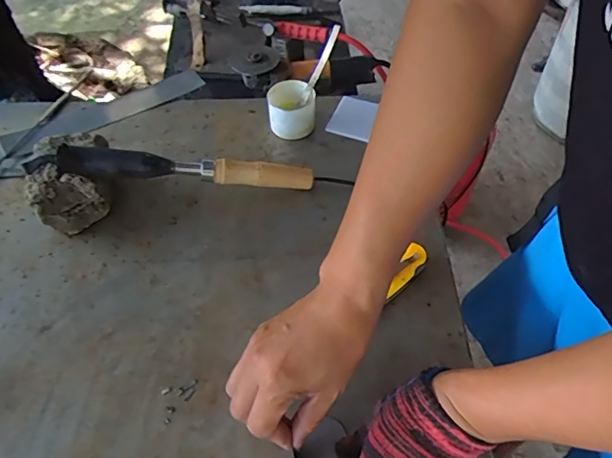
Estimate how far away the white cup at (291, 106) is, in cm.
68.9
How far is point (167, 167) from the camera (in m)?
0.58
